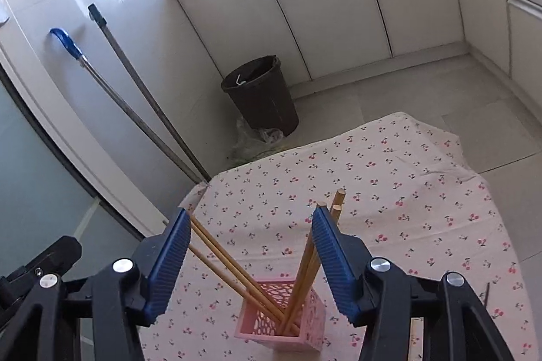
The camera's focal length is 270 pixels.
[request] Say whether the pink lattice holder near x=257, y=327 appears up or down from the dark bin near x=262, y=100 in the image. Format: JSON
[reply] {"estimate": "down"}
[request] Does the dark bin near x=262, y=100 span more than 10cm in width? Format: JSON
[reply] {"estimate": true}
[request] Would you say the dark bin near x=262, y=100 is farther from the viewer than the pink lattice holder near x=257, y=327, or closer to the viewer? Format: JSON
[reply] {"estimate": "farther"}
